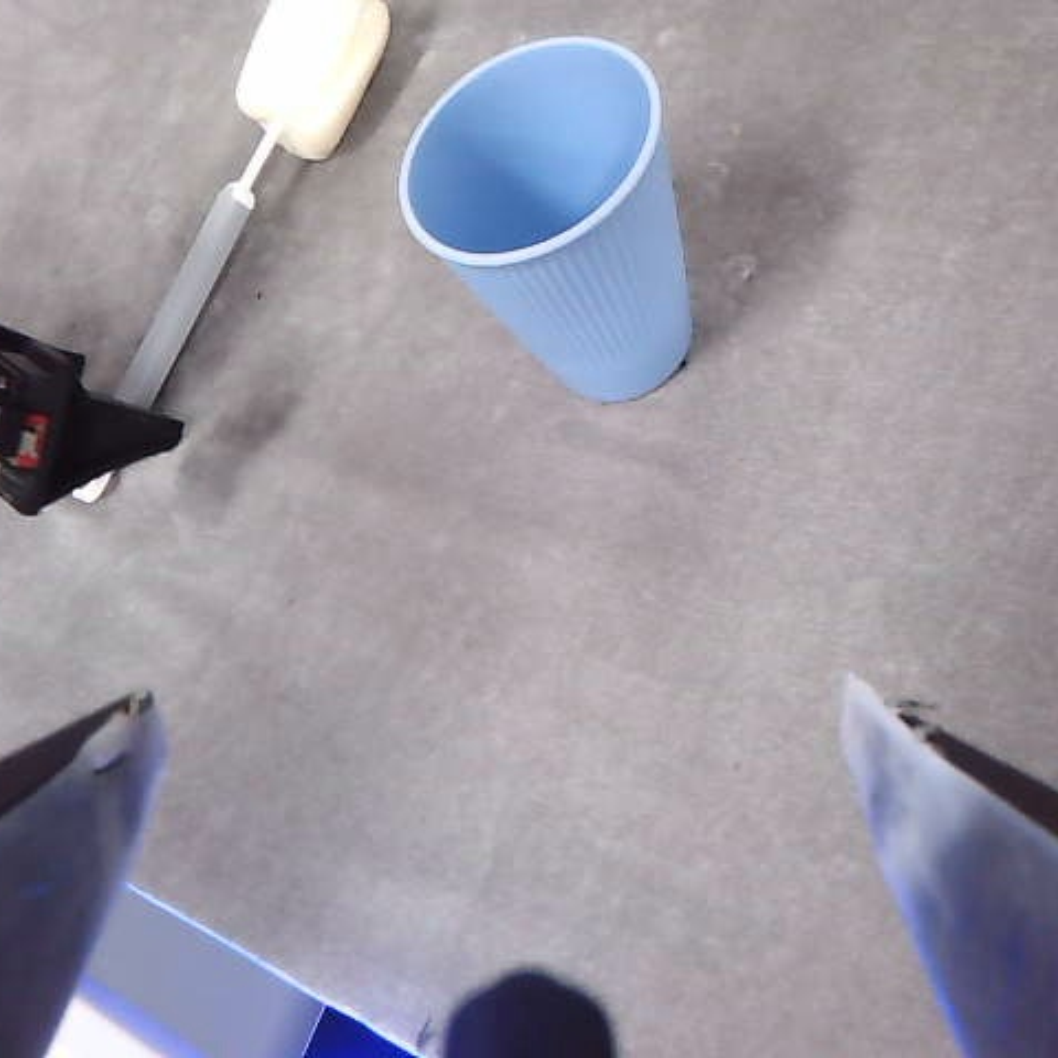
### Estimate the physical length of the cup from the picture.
Estimated 0.114 m.

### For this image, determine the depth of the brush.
It's about 0.479 m away.

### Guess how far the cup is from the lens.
Looks like 0.365 m.

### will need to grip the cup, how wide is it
Just about 0.081 m.

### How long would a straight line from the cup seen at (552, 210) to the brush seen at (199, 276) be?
It's about 0.200 m.

